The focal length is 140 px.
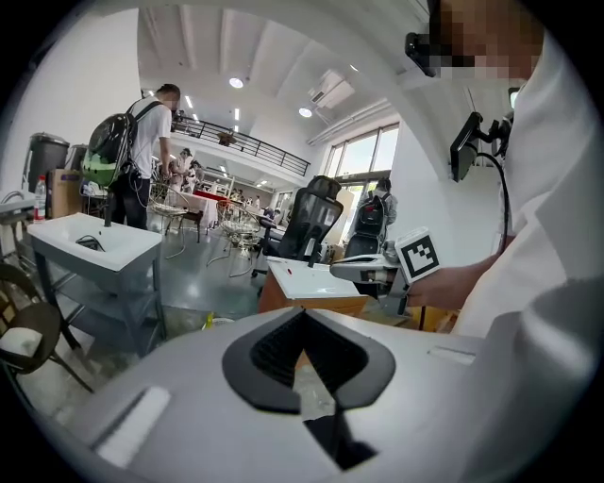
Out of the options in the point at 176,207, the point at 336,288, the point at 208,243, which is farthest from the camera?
the point at 208,243

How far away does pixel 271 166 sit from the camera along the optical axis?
5477mm

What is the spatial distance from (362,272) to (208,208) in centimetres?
215.0

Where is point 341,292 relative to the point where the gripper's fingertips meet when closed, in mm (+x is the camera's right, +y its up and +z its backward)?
(207, -237, -620)

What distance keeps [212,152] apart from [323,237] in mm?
5759

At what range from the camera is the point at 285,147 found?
555.8cm

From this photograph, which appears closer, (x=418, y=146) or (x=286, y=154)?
(x=418, y=146)

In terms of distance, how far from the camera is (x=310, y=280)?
777 millimetres

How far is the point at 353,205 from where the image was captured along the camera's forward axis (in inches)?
162.33

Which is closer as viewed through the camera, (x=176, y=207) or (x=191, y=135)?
(x=176, y=207)

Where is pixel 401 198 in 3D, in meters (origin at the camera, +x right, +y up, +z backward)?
(2.103, 0.862, -2.573)

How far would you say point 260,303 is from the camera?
942 mm

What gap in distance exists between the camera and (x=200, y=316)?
0.80m

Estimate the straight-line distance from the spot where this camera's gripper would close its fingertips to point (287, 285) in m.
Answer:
0.56

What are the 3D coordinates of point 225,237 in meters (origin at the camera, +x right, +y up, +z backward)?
(-1.483, 0.044, -2.576)

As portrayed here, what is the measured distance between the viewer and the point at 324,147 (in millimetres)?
5528

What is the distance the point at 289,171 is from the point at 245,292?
5.74 meters

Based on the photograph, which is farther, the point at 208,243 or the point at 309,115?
the point at 309,115

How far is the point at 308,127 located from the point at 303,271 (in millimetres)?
6817

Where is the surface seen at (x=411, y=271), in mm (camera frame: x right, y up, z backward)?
(169, -49, -185)

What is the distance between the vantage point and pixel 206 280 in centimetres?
116.4

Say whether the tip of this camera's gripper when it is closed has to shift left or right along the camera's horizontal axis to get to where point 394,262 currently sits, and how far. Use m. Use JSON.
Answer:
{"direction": "right", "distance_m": 0.150}

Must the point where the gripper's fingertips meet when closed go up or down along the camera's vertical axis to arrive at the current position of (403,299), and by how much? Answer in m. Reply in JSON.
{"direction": "down", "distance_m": 0.054}

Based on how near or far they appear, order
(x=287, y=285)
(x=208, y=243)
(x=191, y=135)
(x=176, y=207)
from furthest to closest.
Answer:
(x=191, y=135)
(x=208, y=243)
(x=176, y=207)
(x=287, y=285)

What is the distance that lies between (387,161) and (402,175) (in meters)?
1.00

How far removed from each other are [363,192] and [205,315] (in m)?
4.45

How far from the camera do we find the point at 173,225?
2.08 meters
